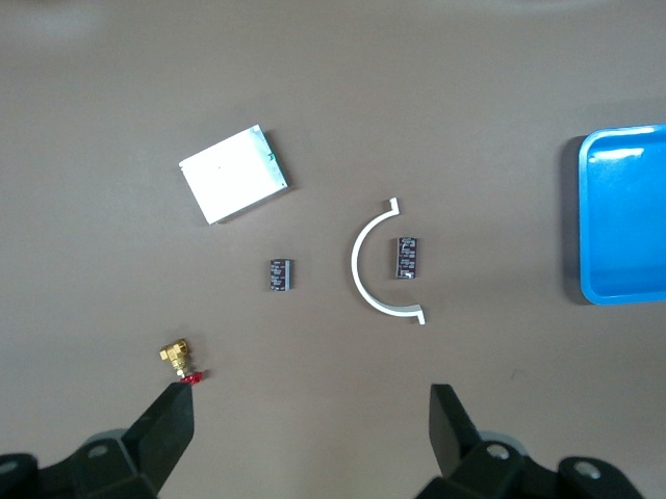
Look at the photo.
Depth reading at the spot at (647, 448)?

Maybe 67.2 centimetres.

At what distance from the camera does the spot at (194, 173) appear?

That's 58.3 centimetres.

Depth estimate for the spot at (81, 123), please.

Looks like 61.4 centimetres.

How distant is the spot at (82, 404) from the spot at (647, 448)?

approx 94.7 centimetres

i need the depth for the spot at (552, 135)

Roughly 61.6 centimetres.

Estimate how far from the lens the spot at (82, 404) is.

It's roughly 66.5 centimetres from the lens.

